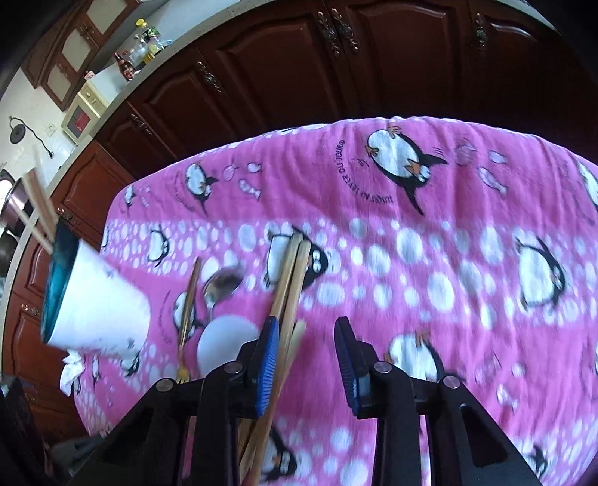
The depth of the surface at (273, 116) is 0.672 metres.
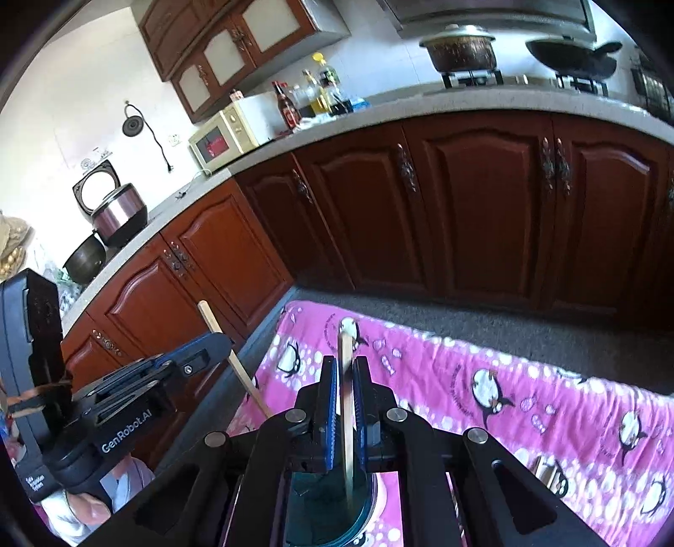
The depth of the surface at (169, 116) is 1.063 metres.
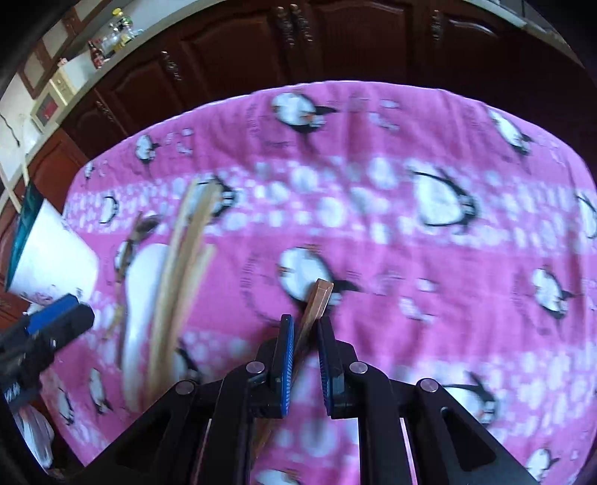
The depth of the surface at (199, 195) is 0.193 metres.
